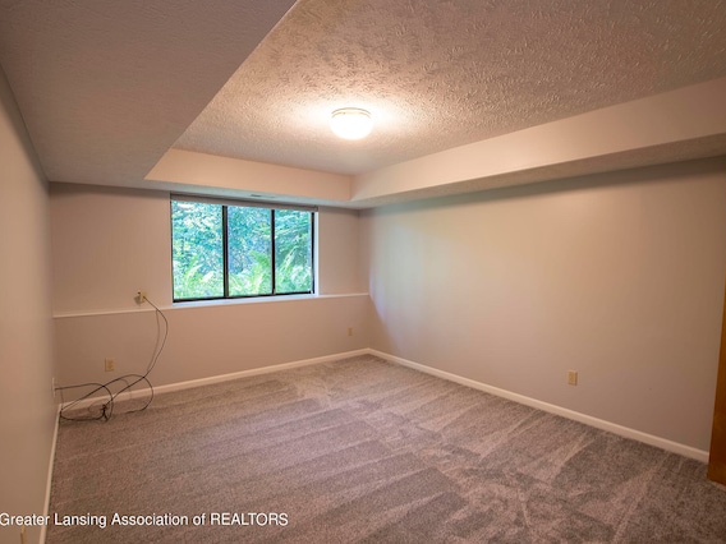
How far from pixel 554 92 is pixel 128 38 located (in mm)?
2047

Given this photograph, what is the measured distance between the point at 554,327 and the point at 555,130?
1644 millimetres

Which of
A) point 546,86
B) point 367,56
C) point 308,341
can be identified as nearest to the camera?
point 367,56

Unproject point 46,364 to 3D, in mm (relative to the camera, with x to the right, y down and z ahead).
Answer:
(-2087, 612, 2456)

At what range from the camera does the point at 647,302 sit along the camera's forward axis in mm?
2687

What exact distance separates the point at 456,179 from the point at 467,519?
8.12ft

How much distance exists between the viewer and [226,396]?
11.8 feet

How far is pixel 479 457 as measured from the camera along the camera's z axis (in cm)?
250

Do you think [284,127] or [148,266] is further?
[148,266]

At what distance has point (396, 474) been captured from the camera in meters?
2.32

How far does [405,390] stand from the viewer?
12.4 ft

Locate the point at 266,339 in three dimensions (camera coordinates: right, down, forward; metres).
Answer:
(-1.13, 0.79, 4.33)

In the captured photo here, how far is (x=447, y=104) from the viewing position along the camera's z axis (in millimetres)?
2233

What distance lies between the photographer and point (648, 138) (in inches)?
84.0

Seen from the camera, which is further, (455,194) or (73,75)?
(455,194)

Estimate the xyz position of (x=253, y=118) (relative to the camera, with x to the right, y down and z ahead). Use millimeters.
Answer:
(-732, -1032, 2479)

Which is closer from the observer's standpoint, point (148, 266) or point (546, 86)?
point (546, 86)

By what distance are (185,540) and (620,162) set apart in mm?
3424

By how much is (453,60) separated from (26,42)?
1591 millimetres

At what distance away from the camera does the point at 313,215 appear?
4.98 meters

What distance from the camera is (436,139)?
9.75 feet

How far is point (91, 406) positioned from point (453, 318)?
11.7ft

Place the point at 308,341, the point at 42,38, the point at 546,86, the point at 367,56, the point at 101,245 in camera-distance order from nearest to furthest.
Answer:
1. the point at 42,38
2. the point at 367,56
3. the point at 546,86
4. the point at 101,245
5. the point at 308,341
